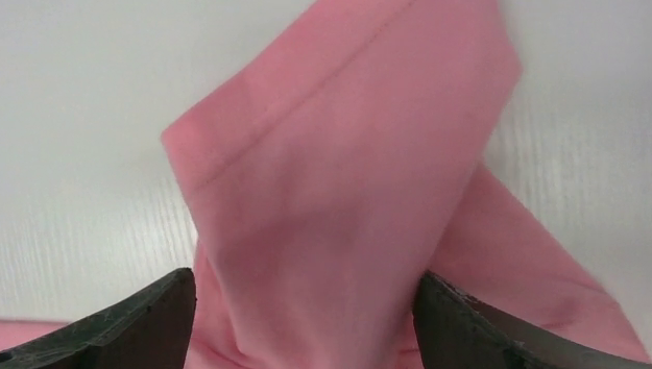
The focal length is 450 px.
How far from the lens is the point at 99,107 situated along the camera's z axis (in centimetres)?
18.0

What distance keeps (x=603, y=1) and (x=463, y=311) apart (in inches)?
4.15

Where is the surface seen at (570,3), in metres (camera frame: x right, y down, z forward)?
(0.074, -0.055, 0.142)

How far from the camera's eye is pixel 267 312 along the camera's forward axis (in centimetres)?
16.2

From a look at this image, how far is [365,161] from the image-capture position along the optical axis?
15.2 cm

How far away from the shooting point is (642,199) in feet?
0.47

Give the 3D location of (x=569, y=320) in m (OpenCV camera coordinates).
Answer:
(0.078, 0.044, 0.147)

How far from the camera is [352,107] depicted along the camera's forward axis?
0.15m

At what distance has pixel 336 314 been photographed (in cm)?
15.7

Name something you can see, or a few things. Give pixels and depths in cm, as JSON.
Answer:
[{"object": "pink tee", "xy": [337, 206], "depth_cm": 15.4}, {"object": "bench", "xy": [14, 102], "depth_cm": 18.9}]

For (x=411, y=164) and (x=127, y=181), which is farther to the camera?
(x=127, y=181)

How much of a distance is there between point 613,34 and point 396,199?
0.08 metres

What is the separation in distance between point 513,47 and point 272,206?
9.4 cm

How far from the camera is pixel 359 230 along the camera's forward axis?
0.504 feet

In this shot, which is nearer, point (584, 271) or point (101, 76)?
point (584, 271)

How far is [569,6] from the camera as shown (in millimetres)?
142

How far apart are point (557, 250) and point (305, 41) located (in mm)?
108
